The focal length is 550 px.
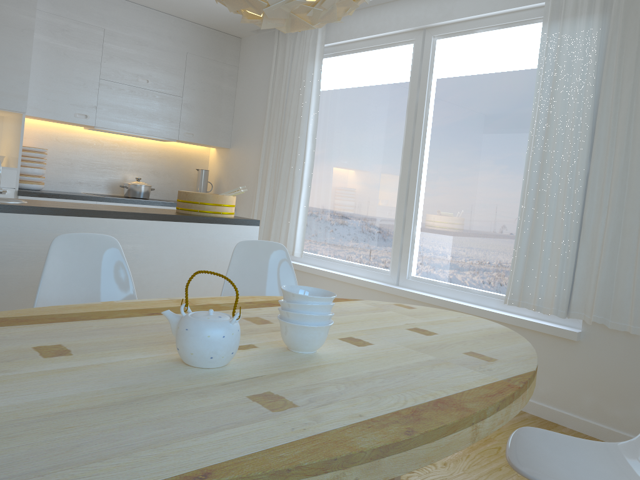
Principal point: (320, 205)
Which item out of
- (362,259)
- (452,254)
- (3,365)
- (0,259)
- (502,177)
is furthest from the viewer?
(362,259)

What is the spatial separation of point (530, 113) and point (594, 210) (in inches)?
31.0

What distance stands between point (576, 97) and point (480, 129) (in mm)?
734

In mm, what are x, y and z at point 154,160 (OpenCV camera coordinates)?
(-1685, -449, 5619)

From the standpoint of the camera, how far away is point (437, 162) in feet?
13.1

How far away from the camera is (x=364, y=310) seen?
6.90ft

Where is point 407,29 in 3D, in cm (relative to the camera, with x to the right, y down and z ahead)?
(66, -132, 416)

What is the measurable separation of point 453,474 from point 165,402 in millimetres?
1812

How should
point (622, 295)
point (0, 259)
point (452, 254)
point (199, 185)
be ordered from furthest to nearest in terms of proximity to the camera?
point (199, 185), point (452, 254), point (622, 295), point (0, 259)

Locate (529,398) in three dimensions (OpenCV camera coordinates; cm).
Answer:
(55, 51, 145)

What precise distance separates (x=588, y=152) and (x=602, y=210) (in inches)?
13.1

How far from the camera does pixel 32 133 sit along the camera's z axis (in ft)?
15.9

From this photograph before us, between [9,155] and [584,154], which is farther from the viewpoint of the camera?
[9,155]

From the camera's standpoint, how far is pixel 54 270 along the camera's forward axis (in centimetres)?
207

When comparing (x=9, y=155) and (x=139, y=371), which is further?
(x=9, y=155)

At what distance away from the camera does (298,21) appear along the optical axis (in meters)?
1.50

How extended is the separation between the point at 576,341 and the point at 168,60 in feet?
13.6

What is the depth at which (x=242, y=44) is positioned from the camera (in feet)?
18.8

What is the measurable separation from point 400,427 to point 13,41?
14.1 ft

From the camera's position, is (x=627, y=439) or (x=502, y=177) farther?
(x=502, y=177)

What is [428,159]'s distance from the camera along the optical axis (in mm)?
4035

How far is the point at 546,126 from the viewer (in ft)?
10.5

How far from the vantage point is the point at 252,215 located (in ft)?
17.3
